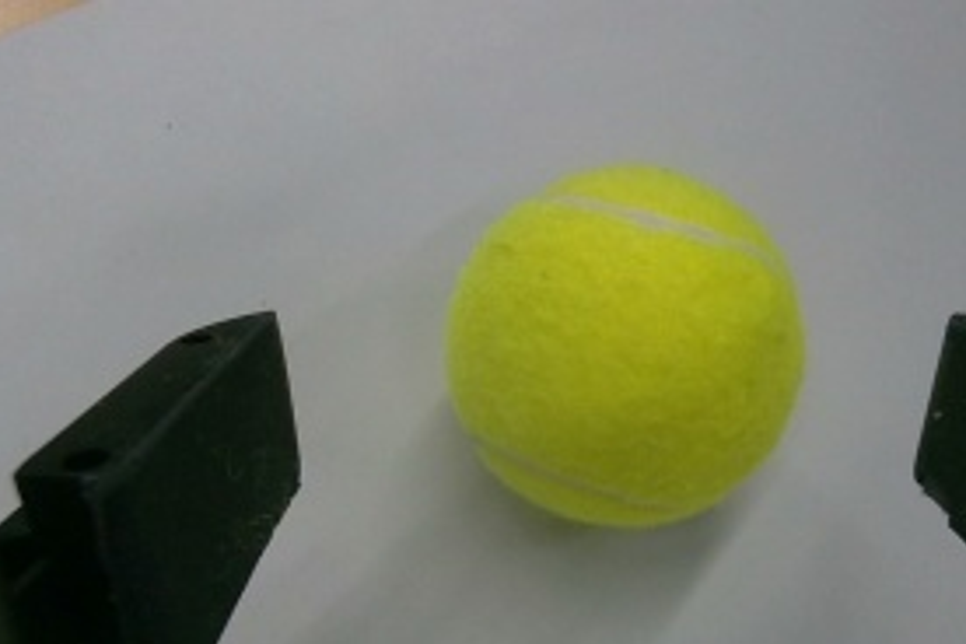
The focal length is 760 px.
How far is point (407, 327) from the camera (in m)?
0.177
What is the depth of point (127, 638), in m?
0.069
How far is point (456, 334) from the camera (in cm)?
13.2
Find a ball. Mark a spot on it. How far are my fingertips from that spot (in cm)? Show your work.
Where the fingertips would meet: pixel (593, 387), depth ≈ 10.8 cm
Ball: pixel (624, 344), depth ≈ 11.4 cm
Ahead = object depth - fingertip depth = 11.4 - 10.8 = 0.6 cm
Right of the fingertips ≈ 0.5 cm
Down from the fingertips ≈ -0.7 cm
Total distance = √(ahead² + right² + down²) = √(0.6² + 0.5² + (-0.7)²) = 1.0 cm
